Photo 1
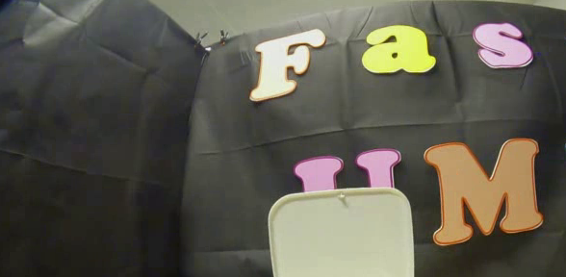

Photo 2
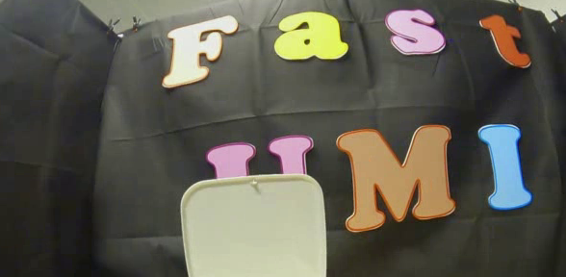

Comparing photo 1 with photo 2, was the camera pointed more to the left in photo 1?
yes
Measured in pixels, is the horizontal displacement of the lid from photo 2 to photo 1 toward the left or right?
right
